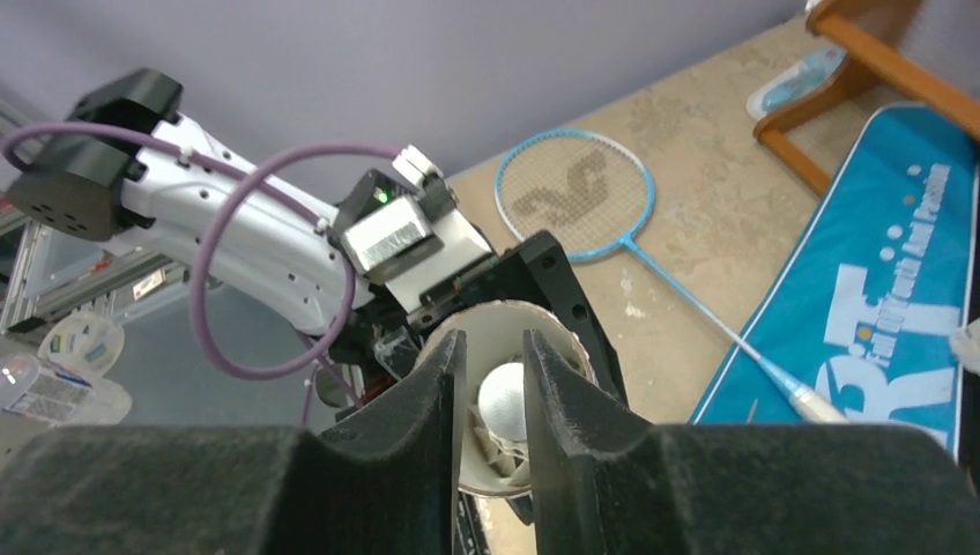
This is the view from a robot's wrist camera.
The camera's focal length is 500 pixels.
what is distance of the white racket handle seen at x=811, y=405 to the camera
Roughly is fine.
18 inches
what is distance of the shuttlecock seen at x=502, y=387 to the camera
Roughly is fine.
6 inches
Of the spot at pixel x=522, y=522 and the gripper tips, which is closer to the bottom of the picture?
the spot at pixel x=522, y=522
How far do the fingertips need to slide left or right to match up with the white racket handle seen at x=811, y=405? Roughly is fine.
right by 12 inches
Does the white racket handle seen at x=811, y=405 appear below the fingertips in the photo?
yes
